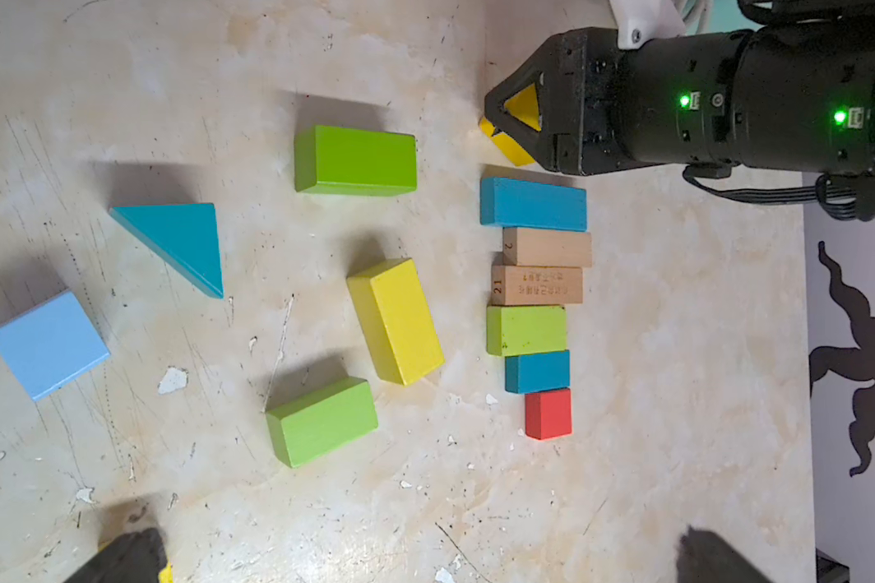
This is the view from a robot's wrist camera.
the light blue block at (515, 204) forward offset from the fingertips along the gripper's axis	27.8 centimeters.
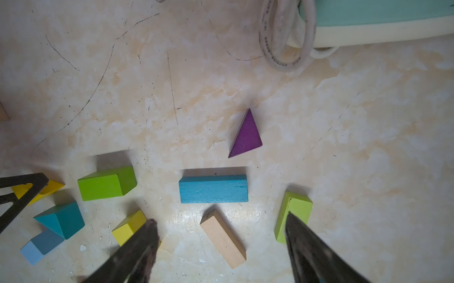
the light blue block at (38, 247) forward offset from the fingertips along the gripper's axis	7.8 centimeters.
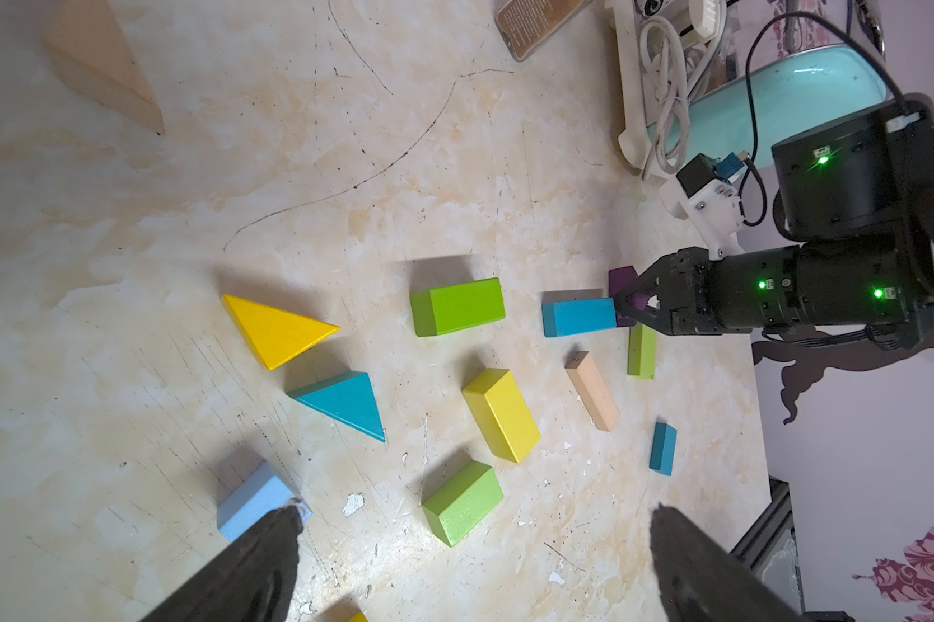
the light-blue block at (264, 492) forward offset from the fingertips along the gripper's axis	6.3 centimeters.
